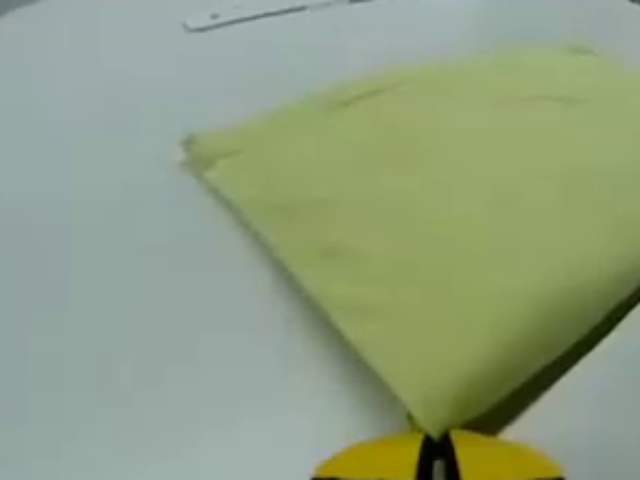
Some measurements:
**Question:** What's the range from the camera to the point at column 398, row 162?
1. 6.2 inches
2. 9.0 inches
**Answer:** 2

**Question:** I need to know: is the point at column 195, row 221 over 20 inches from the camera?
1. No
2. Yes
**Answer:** 1

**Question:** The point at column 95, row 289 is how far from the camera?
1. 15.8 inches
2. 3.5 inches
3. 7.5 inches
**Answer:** 3

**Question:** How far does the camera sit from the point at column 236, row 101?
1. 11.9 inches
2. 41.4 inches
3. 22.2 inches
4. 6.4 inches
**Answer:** 1

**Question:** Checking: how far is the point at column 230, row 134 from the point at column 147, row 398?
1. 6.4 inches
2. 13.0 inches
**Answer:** 1

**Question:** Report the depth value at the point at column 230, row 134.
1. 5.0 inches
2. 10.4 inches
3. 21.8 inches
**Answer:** 2

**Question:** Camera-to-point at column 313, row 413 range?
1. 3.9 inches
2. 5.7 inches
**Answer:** 2

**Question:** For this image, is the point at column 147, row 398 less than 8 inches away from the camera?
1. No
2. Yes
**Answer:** 2

